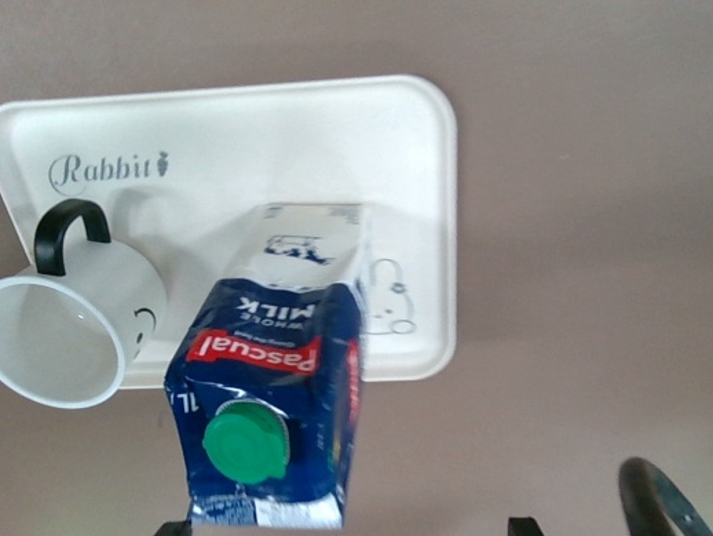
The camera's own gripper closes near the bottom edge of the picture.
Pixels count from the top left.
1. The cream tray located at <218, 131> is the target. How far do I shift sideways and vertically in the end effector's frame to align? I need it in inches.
3.8 inches to the left / 6.6 inches up.
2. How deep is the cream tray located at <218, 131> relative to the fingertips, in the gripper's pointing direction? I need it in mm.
202 millimetres.
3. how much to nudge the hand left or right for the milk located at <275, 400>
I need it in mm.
30 millimetres to the left.
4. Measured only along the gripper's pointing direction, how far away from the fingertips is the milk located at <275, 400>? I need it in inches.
1.7 inches.
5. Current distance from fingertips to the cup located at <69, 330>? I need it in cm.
32.0 centimetres.
